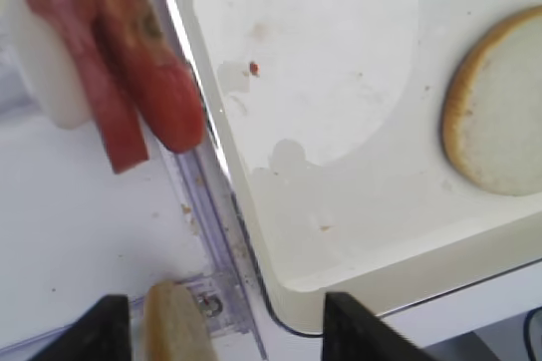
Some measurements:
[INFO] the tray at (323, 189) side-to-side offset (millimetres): right by 48
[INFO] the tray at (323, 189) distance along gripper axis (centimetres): 12.3
